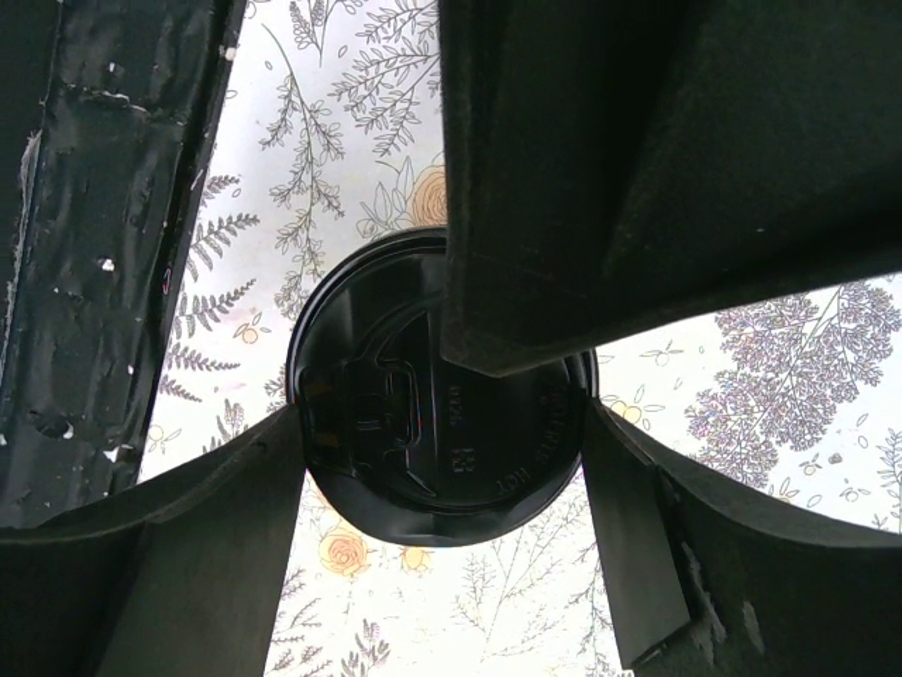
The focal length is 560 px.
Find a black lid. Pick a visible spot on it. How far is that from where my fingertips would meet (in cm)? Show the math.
Where the fingertips would meet: at (446, 416), depth ≈ 14.9 cm
Black lid: at (430, 452), depth ≈ 14.3 cm
Ahead = object depth - fingertip depth = 14.3 - 14.9 = -0.6 cm
Right of the fingertips ≈ -0.4 cm
Down from the fingertips ≈ 0.9 cm
Total distance = sqrt(ahead^2 + right^2 + down^2) = sqrt((-0.6)^2 + (-0.4)^2 + 0.9^2) = 1.2 cm
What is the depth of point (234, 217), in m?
0.259
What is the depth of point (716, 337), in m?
0.269
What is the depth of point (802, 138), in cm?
5.8
